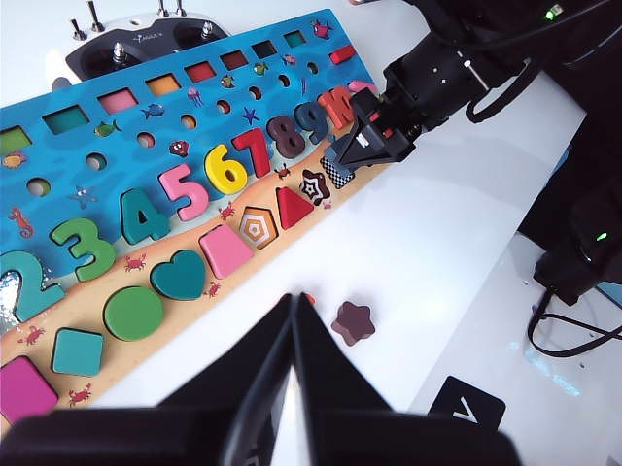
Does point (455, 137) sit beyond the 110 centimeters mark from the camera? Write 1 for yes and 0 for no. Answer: 0
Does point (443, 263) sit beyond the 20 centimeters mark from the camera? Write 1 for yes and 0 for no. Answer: 1
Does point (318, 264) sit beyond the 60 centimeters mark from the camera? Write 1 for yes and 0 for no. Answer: 0
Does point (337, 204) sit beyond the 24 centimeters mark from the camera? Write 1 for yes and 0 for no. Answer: 1
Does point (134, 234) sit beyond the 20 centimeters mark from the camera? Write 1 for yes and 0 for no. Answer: 1
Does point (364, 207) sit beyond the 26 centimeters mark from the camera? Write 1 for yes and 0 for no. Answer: 1
